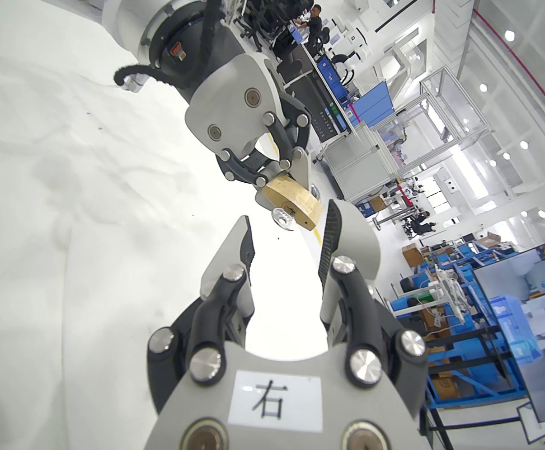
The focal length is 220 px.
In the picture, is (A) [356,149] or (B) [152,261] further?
(A) [356,149]

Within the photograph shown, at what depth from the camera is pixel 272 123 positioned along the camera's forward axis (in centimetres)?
16.0

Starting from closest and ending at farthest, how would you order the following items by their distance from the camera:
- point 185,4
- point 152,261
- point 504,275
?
1. point 185,4
2. point 152,261
3. point 504,275

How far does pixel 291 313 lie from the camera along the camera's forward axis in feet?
1.169

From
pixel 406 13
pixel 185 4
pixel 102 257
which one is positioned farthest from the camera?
pixel 406 13

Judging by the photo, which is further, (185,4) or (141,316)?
(141,316)

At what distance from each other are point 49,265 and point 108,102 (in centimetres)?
22.6

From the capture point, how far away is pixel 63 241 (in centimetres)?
18.5

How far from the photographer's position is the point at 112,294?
7.71 inches

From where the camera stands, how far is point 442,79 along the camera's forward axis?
2595mm

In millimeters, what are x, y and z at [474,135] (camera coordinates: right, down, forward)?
(2451, -1087, 2349)

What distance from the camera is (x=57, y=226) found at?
7.30 inches

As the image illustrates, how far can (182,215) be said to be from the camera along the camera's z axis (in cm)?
28.6

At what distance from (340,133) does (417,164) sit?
1078mm

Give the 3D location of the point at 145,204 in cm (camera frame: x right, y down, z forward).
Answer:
(-15.2, -2.6, 25.5)

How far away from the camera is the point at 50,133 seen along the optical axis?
209 millimetres

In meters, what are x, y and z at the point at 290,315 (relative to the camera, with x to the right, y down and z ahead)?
(0.031, 0.145, 0.352)

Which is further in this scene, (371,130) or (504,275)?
(371,130)

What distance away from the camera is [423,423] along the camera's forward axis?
1919 mm

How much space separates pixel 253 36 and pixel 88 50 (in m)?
4.393

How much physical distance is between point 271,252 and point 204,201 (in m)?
0.147

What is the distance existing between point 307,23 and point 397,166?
3.390m

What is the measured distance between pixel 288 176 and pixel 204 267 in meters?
0.164
